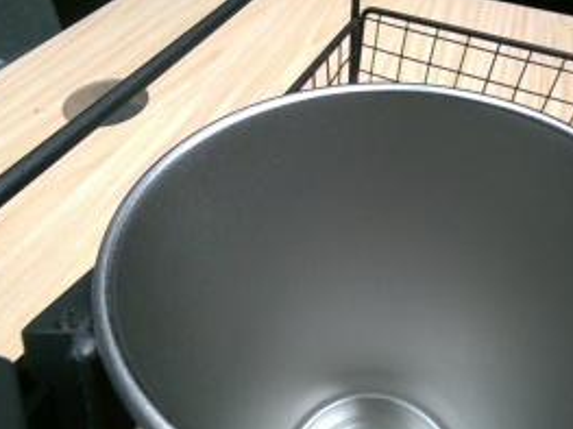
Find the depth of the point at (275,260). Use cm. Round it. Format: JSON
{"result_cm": 11}
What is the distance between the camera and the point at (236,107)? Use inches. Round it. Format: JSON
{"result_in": 11}
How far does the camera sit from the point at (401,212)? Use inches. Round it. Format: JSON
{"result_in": 4}
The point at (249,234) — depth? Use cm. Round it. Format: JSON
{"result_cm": 10}
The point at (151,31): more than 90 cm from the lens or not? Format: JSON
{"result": false}
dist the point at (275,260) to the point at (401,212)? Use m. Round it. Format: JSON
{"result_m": 0.03}
